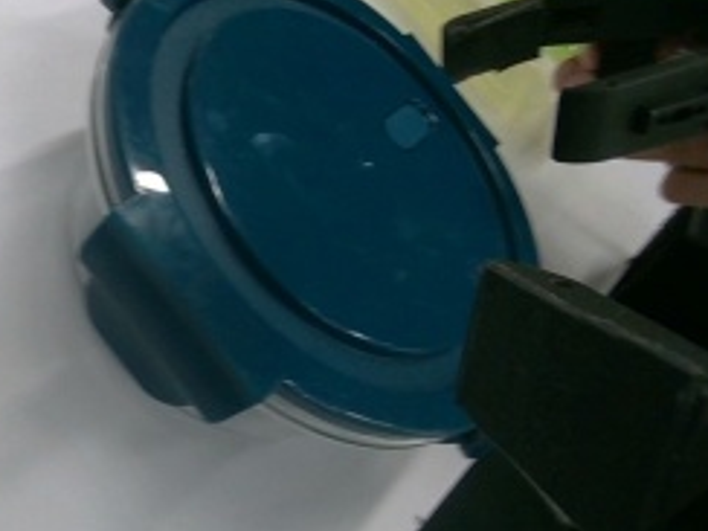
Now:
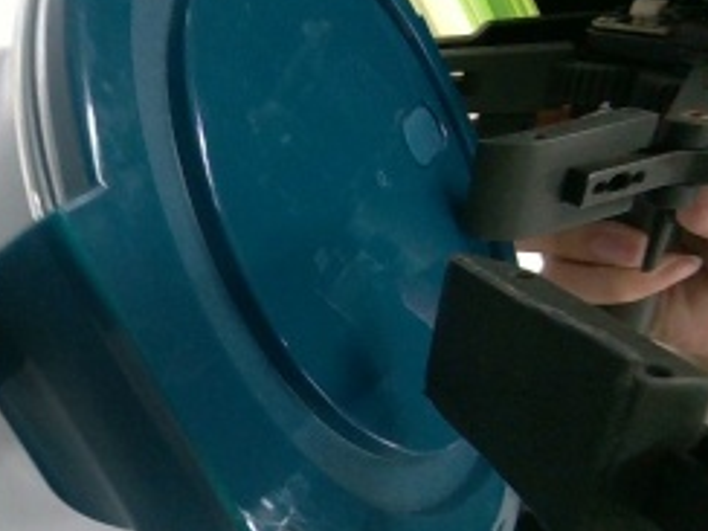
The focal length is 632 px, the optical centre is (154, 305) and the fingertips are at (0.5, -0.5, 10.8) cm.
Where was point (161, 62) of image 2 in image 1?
[175, 117]
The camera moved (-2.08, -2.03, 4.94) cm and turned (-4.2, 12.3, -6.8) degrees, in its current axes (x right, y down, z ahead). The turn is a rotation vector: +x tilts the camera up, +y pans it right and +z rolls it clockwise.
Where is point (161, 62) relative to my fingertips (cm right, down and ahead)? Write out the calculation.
Same point in image 1: (175, 117)
Lens distortion: small
Corrected for the turn = (175, 117) rotated by (4.2, -12.3, 6.8) degrees = (63, 58)
Disparity in x = 63 - 161 = -98 px
Pixels from centre = 63 - 154 = -91 px
Depth = (focal length * move right - pixels from centre * move ahead) / disparity = (632 * (-2.08) - (-91) * 4.94) / (-98) = (-1314.56 - (-449.54)) / (-98) = -865.02 / (-98) = 8.8 cm
Right of the camera = (x - centre x) * depth / focal length = (161 - 154) * 8.8 / 632 = 0.1 cm
Down from the camera = (y - centre y) * depth / focal length = (62 - 305) * 8.8 / 632 = -3.4 cm
Offset = (right, down, depth) - fingertips = (0.1, -3.4, 8.8) - (0.5, -0.5, 10.8) = (-0.4, -2.9, -2.0) cm
Between the fingers? no
